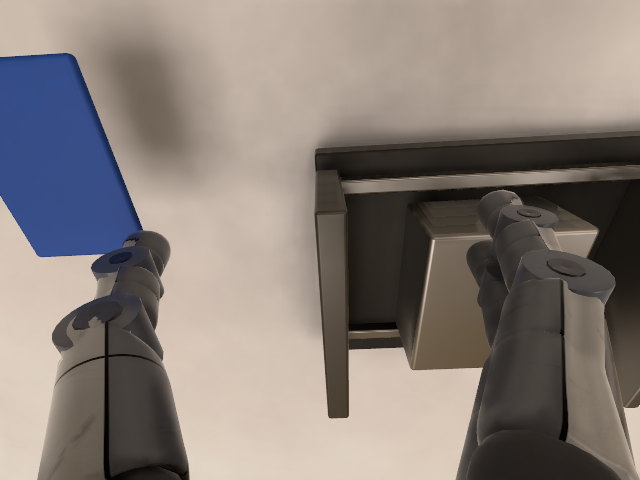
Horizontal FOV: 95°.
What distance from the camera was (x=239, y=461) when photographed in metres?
0.404

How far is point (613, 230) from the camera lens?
203 millimetres

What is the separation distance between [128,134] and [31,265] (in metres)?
0.154

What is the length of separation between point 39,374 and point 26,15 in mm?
336

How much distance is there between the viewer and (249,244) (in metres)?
0.234

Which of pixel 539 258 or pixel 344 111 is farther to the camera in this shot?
pixel 344 111

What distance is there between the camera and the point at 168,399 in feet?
0.205

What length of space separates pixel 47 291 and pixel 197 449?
278mm

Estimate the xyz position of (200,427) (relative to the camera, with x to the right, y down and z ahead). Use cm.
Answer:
(-14.8, 23.3, 36.2)

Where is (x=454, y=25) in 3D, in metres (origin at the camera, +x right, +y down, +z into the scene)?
(0.076, -0.121, 0.165)

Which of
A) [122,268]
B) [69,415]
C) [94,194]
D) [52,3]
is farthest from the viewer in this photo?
[52,3]

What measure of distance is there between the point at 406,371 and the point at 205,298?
0.721ft

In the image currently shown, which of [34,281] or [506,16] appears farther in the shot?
[34,281]

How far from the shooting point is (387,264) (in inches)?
8.77

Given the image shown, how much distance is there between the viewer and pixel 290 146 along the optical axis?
0.197m

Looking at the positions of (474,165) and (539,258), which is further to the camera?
(474,165)

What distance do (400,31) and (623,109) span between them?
15.4 cm

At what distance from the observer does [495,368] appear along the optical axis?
0.052 meters

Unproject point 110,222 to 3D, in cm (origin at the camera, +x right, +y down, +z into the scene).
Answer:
(-10.5, -0.9, 14.6)

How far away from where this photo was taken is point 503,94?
0.598ft

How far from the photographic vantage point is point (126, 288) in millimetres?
89

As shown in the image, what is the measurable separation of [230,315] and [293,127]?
0.177 metres

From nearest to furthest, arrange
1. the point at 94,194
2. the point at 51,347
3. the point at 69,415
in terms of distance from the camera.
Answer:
the point at 69,415
the point at 94,194
the point at 51,347
